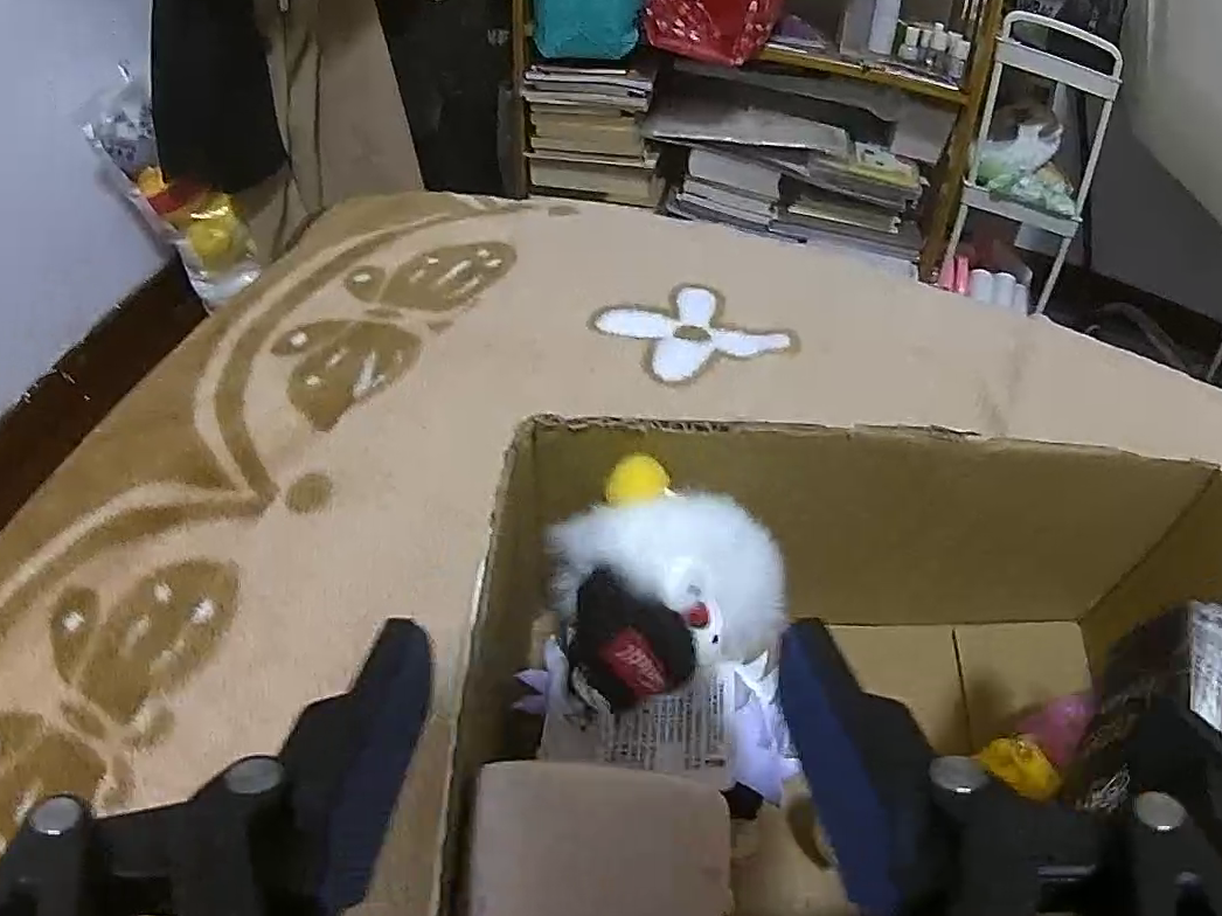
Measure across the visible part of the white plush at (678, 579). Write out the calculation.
Physical span ≈ 6.2 cm
Edges: (553, 588), (783, 573)
Span in pixels = √((783 − 553)² + (588 − 573)²) = 230 px
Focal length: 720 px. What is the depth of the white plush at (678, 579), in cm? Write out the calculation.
Depth = focal length × physical span / span in pixels = 720 × 6.2 / 230 = 19.4 cm
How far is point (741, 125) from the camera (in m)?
1.015
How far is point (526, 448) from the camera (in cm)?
18.6
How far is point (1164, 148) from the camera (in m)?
0.711
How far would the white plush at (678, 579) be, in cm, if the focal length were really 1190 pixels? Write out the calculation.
Depth = focal length × physical span / span in pixels = 1190 × 6.2 / 230 = 32.1 cm
